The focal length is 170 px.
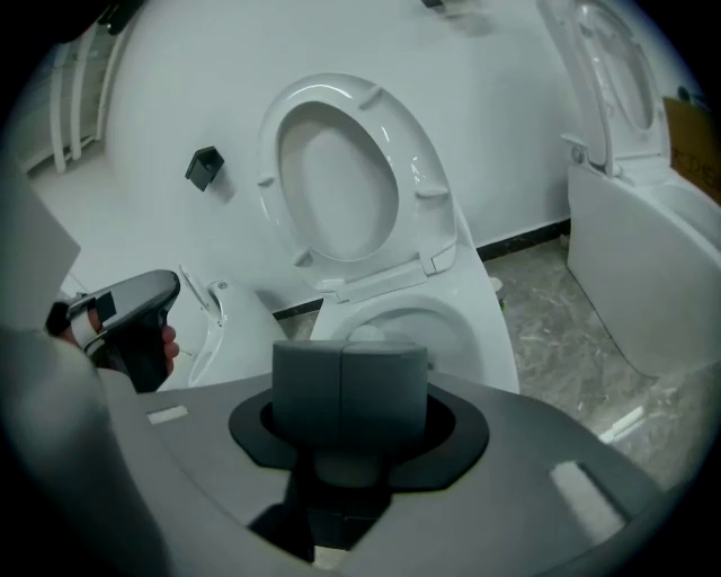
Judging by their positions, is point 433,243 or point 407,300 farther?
point 407,300

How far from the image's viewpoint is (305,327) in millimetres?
1101

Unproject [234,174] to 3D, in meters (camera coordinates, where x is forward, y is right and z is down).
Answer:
(0.591, -0.571, -0.494)

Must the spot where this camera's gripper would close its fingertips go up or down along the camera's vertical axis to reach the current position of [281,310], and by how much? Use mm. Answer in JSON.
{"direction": "down", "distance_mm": 163}

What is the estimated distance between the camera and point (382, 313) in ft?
1.212

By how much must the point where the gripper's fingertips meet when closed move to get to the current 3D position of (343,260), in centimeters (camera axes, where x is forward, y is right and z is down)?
(22.1, -2.7, -9.5)

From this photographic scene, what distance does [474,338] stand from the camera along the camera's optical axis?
0.658ft

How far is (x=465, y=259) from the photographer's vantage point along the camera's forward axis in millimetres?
292

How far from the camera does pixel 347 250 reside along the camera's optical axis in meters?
0.371

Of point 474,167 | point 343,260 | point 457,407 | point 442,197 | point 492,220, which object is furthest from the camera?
point 492,220

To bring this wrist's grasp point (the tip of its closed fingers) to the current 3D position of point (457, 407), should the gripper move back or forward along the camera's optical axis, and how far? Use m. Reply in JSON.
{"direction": "back", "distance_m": 0.050}

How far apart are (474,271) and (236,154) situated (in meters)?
0.945

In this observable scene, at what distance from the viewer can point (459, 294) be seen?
254 millimetres

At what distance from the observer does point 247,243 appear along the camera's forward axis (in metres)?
0.855

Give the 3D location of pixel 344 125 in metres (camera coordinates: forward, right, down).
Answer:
(0.239, -0.029, -0.280)

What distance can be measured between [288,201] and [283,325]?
1.176m

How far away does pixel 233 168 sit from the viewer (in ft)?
1.879

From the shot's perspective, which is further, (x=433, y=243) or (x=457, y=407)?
(x=433, y=243)

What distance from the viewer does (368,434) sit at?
0.174ft

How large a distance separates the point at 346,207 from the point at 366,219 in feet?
0.162

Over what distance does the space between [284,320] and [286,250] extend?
3.619ft

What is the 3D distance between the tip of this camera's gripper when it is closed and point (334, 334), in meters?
0.256

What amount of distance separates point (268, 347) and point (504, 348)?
40.97 inches

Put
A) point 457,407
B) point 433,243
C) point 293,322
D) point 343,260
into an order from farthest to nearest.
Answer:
point 293,322, point 343,260, point 433,243, point 457,407

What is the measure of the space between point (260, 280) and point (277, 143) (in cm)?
96.5

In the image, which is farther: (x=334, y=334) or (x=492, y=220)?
(x=492, y=220)

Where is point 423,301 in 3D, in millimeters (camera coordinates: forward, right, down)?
(305, 116, 35)
